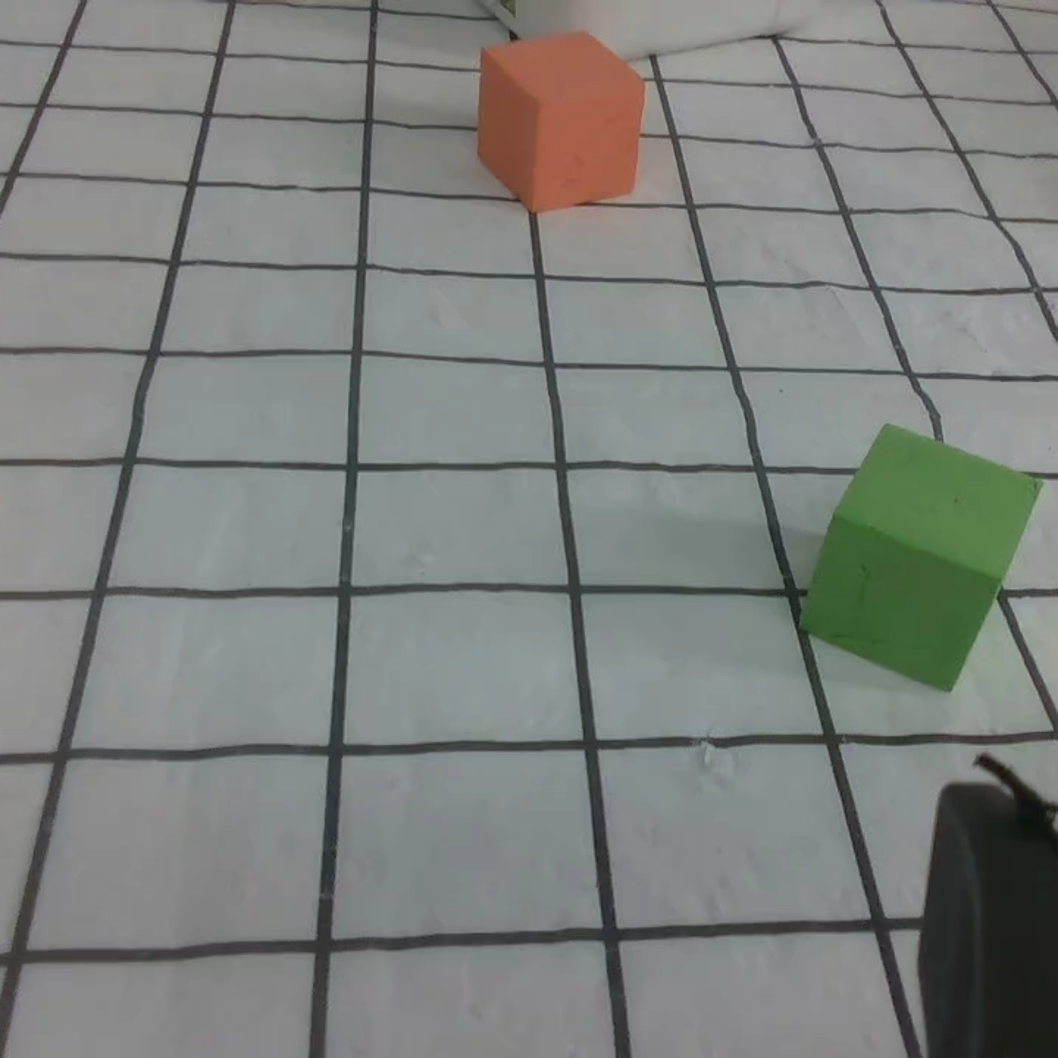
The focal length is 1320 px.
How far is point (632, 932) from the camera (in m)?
0.238
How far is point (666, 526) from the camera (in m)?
0.311
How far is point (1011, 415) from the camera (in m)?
0.358
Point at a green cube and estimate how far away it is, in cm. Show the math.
Position in the image: (932, 516)
Opposite edges: (871, 661), (958, 452)
Apparent size = sqrt((958 - 871)^2 + (661 - 452)^2) = 226 px
Physical size: about 4.8 cm
Depth = focal length * physical size / apparent size = 1320 * 4.8 / 226 = 28.0 cm
